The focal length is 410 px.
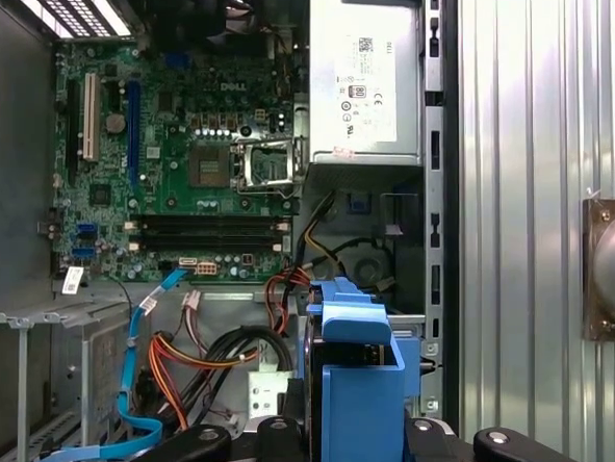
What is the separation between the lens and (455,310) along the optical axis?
275mm

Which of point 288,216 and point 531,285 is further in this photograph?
point 531,285

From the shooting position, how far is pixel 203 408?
41.0 cm

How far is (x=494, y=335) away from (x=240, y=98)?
1.244ft

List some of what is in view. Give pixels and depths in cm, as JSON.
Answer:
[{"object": "green motherboard", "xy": [184, 209], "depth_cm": 42.5}, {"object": "white sticker", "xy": [363, 83], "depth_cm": 29.3}, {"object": "grey power supply box", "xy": [323, 109], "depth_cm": 29.1}]

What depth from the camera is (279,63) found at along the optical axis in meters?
0.429

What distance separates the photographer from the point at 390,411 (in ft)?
0.347

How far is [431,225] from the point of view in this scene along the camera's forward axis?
0.924 ft

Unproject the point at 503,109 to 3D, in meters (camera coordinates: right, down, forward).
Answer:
(0.222, -0.138, 0.466)

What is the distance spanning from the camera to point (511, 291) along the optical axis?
18.01 inches

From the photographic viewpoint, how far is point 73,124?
418mm

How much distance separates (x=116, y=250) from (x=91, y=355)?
0.148 metres

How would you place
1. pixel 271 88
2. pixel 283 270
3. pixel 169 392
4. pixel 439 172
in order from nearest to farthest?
pixel 439 172 → pixel 169 392 → pixel 283 270 → pixel 271 88

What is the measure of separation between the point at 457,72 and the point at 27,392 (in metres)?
0.367

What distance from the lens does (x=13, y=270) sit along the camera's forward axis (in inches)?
14.11

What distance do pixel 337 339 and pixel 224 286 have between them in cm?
33.5

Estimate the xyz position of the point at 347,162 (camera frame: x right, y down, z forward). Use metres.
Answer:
(0.028, -0.048, 0.290)

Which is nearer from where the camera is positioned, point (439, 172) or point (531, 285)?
point (439, 172)
